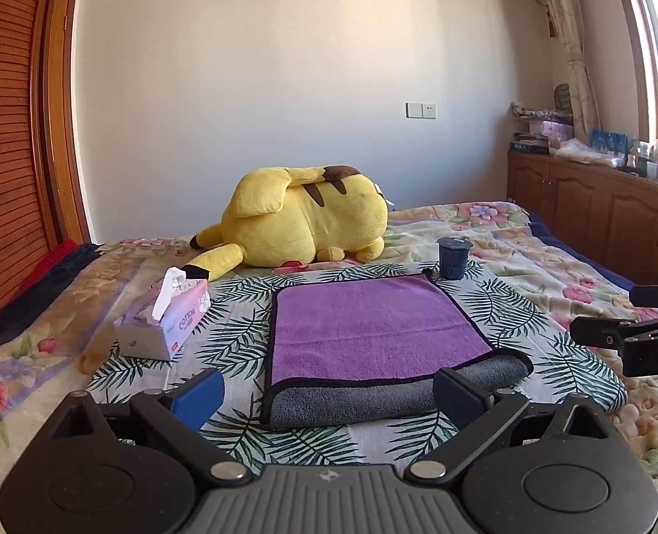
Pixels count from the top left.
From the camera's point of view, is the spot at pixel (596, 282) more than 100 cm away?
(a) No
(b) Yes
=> (a) No
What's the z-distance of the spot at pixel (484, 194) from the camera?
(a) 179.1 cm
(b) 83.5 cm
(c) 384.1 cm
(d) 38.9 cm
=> (a) 179.1 cm
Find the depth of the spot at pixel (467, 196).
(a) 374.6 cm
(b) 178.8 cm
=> (b) 178.8 cm
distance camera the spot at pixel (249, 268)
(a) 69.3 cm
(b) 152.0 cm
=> (a) 69.3 cm
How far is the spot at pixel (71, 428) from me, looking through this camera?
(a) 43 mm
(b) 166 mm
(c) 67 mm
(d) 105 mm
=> (c) 67 mm
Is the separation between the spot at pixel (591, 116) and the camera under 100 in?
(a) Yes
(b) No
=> (a) Yes
